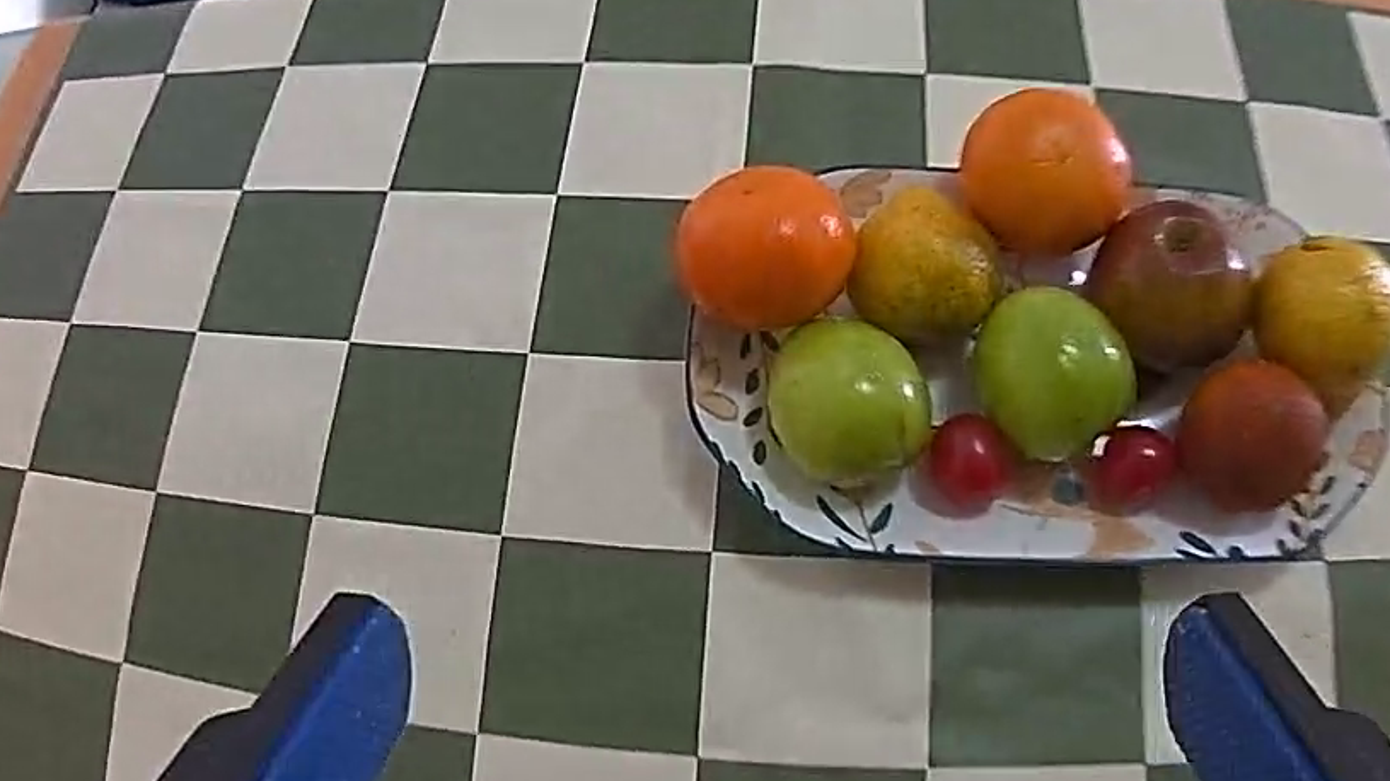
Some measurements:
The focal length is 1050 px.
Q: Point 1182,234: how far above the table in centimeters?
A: 6.1cm
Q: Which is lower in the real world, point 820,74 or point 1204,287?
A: Point 820,74
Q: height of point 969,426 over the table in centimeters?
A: 3.3cm
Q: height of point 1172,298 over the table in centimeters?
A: 5.7cm
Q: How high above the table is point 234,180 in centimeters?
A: 0.0cm
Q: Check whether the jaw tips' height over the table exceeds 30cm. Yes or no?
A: No
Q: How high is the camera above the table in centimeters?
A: 36.9cm
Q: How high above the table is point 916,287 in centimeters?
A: 5.3cm
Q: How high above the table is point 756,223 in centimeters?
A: 7.2cm
